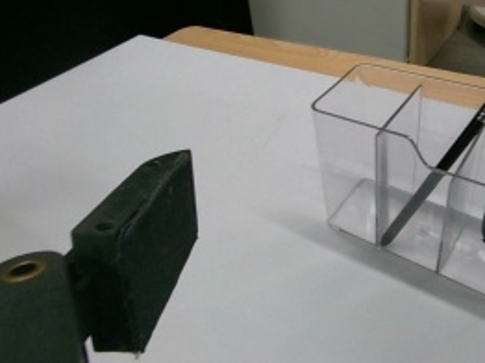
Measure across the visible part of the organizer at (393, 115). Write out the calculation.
Physical size: about 11.1 cm
Edge pixels: (393, 252), (457, 84)
Size in pixels = sqrt((457 - 393)^2 + (252 - 84)^2) = 180 px
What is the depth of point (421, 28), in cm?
154.1
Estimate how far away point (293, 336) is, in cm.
22.8
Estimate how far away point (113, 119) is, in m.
0.445
